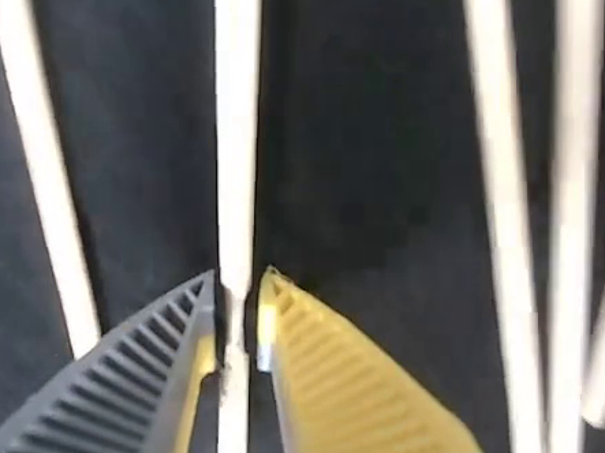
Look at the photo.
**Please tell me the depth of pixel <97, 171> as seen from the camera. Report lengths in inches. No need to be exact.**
5

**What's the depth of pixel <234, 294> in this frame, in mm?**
137

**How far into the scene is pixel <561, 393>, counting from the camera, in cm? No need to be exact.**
16

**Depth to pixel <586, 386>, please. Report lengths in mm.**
157

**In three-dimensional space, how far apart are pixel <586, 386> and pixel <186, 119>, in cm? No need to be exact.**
12

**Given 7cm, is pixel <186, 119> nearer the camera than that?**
nope

